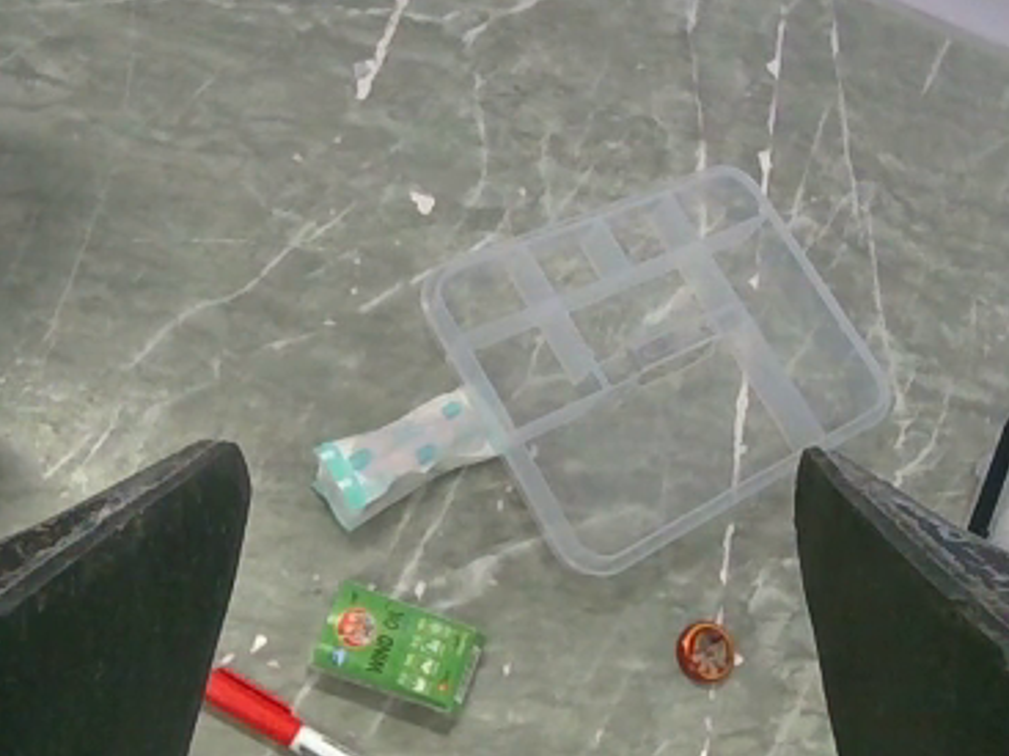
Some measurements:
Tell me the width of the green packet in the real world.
~3.3 centimeters
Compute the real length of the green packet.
~6.0 centimeters
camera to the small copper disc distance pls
~47.2 centimeters
